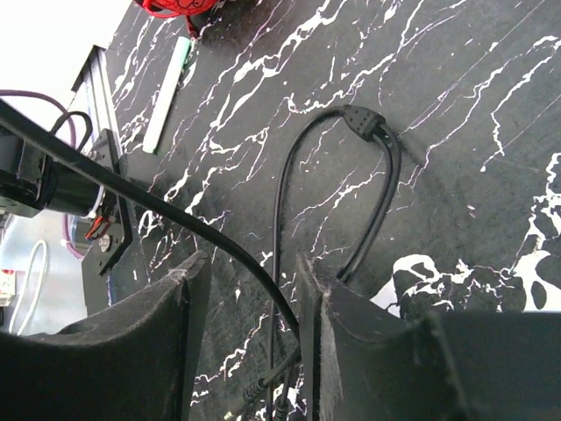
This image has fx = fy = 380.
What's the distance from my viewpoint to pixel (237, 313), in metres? approx. 0.254 metres
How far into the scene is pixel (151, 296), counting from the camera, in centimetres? approx. 9.5 centimetres
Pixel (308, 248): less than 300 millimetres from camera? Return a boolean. true
